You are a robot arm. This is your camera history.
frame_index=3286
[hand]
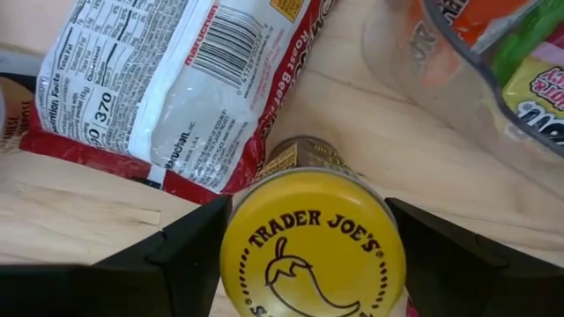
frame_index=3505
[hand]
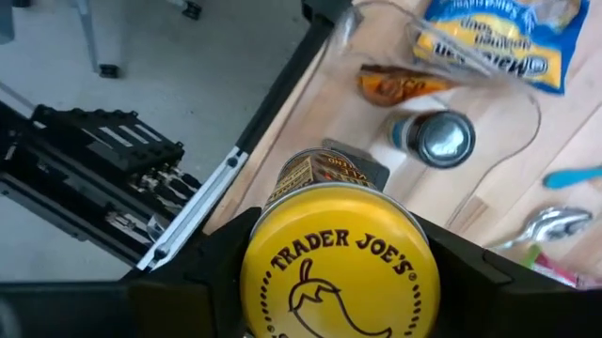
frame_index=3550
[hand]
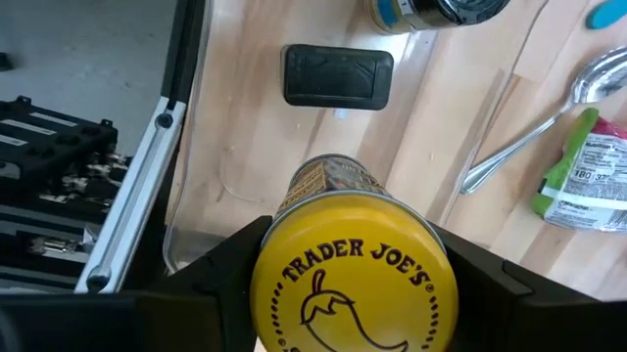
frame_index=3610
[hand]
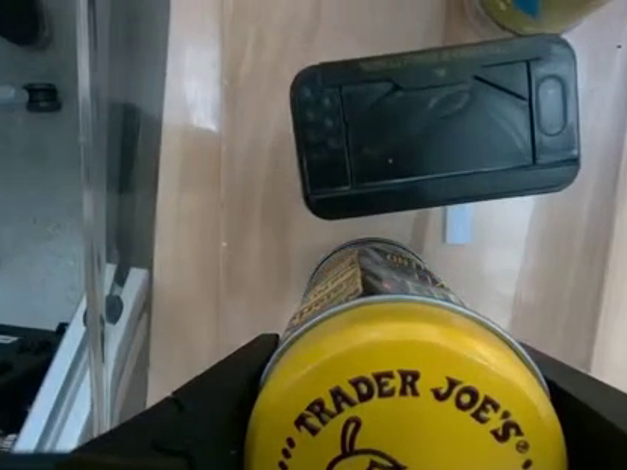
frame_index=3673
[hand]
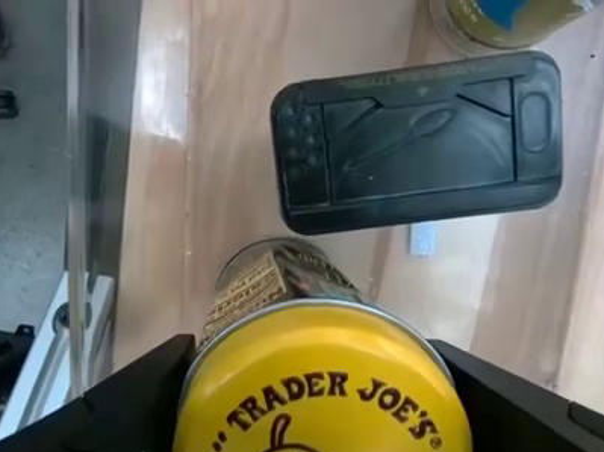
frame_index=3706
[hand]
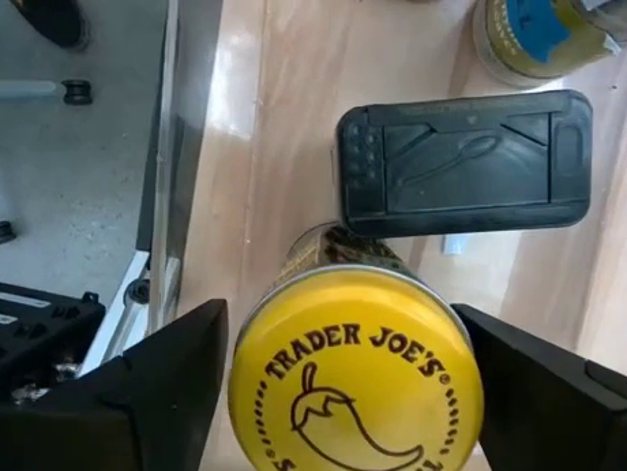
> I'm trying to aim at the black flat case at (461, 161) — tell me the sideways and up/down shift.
About 1.0 in right and 1.5 in up.
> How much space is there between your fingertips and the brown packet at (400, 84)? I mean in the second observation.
Estimated at 7.3 in.
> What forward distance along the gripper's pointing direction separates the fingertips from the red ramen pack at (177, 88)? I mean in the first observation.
That'd be 0.8 in.
